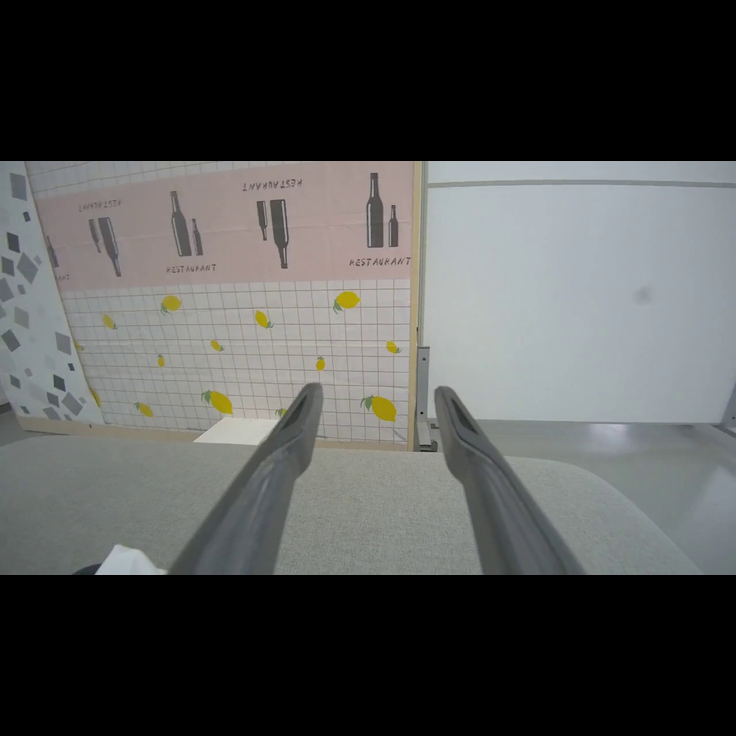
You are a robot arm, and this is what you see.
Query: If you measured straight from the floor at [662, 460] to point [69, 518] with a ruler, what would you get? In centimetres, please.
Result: ~158.3 cm
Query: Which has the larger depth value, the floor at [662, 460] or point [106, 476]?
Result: the floor at [662, 460]
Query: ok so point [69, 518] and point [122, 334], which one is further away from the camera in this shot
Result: point [122, 334]
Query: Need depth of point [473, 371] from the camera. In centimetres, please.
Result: ~106.9 cm
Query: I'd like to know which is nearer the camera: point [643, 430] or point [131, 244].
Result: point [131, 244]
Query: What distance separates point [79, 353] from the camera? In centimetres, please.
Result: ~107.7 cm
